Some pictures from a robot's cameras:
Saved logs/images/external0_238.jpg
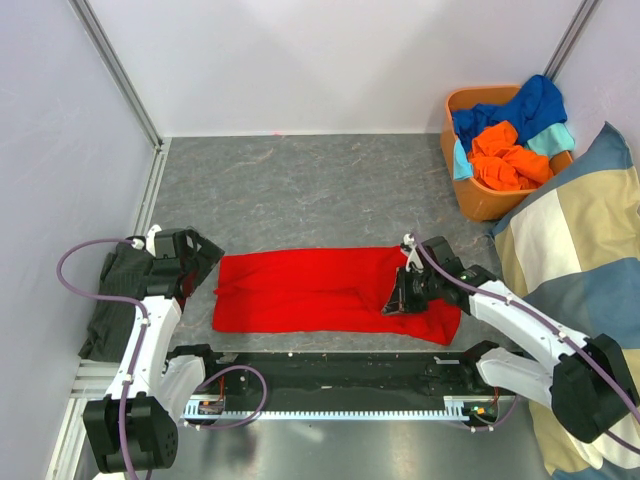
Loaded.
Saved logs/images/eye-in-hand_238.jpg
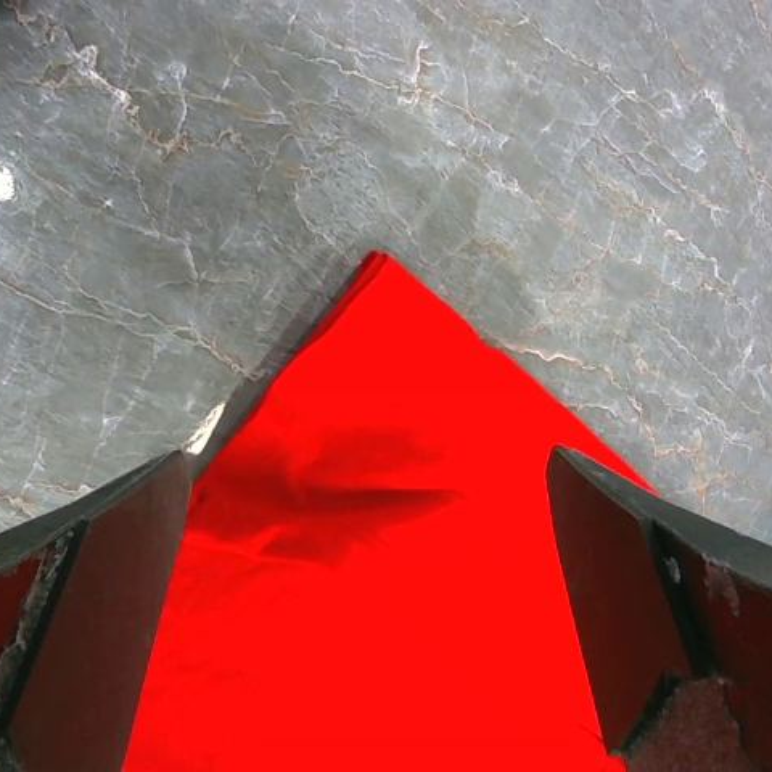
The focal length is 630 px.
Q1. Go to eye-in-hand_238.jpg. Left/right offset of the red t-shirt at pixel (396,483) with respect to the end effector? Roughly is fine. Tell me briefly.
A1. 1cm right.

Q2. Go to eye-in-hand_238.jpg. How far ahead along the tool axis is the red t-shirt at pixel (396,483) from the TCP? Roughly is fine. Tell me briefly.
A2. About 5cm along the axis.

